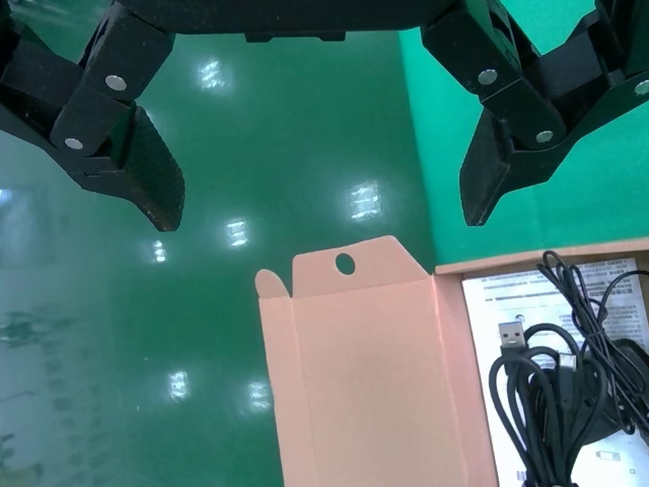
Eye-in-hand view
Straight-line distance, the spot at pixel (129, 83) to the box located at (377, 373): 39.3 centimeters.
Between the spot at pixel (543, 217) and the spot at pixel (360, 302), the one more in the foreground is the spot at pixel (543, 217).
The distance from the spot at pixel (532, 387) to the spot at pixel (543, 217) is 14.9 centimeters.
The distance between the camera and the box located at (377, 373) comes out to 43.2 centimeters.
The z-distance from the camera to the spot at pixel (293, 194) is 59.6 centimeters.
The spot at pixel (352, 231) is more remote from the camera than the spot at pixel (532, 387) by 15.4 centimeters.
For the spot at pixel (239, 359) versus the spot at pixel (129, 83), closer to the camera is the spot at pixel (129, 83).
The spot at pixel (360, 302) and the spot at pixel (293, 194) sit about 21.1 centimeters from each other.
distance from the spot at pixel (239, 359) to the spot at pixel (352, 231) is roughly 30.2 centimeters
